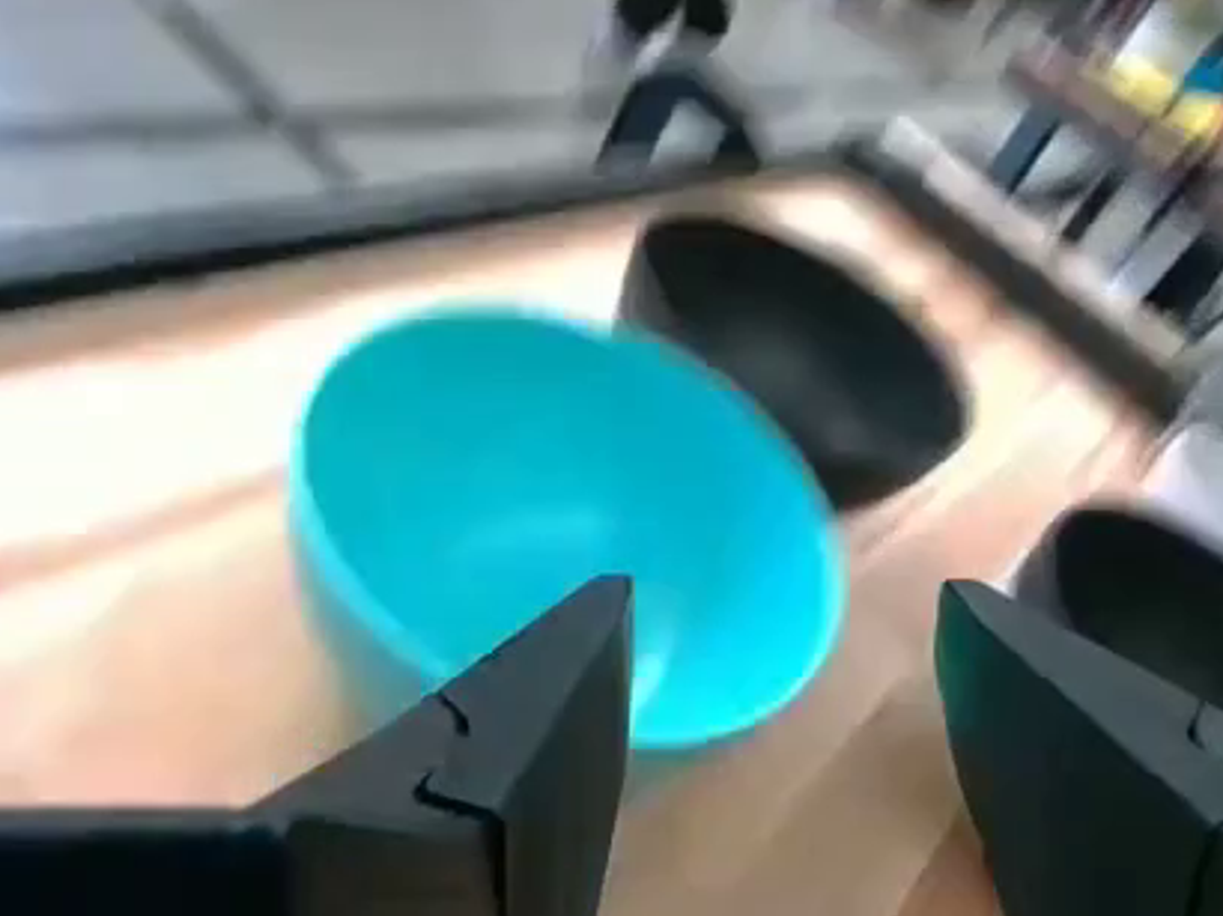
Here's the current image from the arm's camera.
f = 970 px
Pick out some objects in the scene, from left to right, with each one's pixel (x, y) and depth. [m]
1. turquoise bowl: [454, 475], 0.303 m
2. black bowl: [863, 398], 0.436 m

